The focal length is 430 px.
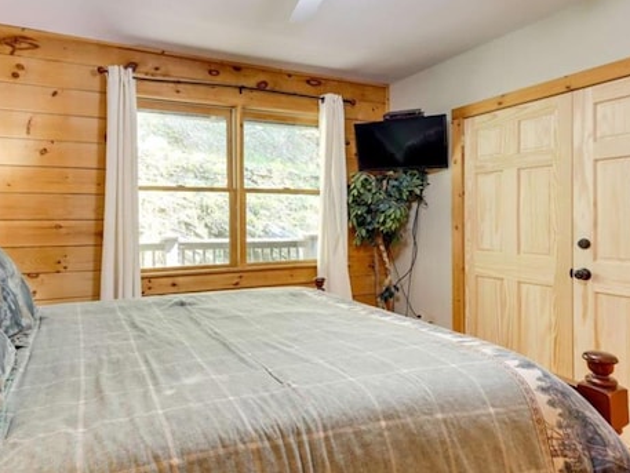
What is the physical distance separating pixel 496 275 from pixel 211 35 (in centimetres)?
260

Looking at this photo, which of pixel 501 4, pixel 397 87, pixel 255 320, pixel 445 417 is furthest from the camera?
pixel 397 87

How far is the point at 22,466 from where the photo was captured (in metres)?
0.69

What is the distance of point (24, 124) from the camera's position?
2.70 m

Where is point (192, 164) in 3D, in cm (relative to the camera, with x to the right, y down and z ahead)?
(-98, -57, 334)

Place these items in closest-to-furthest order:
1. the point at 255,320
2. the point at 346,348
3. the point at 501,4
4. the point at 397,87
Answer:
the point at 346,348, the point at 255,320, the point at 501,4, the point at 397,87

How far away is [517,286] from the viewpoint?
303 cm

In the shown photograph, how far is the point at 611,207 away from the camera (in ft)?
8.14

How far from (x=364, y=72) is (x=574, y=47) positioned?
159 centimetres

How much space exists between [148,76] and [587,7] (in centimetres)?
283

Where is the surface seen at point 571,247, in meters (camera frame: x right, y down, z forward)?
(1.52, 0.06, 2.68)

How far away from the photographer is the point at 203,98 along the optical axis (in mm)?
3277

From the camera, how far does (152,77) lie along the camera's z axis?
3063mm

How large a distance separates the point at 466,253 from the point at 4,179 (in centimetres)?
331

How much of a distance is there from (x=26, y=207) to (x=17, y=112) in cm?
63

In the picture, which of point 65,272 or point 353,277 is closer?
point 65,272

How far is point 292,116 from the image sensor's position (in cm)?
373

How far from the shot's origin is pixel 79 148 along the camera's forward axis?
2880 mm

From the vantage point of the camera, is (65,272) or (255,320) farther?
(65,272)

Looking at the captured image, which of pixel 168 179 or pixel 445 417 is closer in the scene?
pixel 445 417

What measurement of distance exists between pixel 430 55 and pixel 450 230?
138cm

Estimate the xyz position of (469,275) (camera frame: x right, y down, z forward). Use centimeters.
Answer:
(117, 29, 339)

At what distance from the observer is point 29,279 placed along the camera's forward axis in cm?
275
